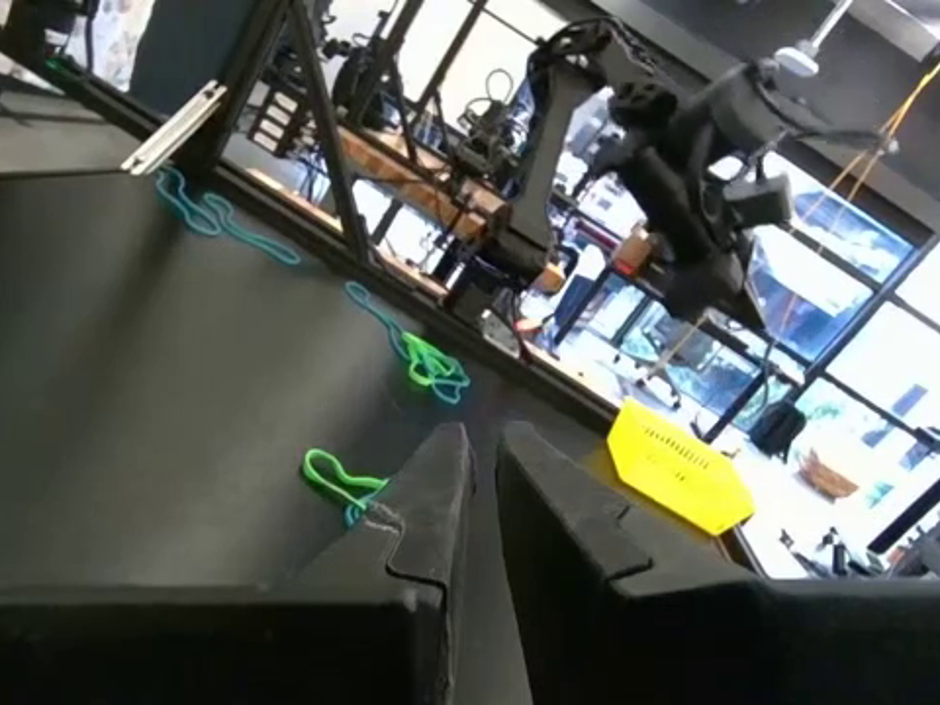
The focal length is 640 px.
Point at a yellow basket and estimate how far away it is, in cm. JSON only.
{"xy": [672, 467], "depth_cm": 65.1}
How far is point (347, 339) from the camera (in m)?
0.58
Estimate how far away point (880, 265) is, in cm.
346.6
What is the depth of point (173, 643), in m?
0.03
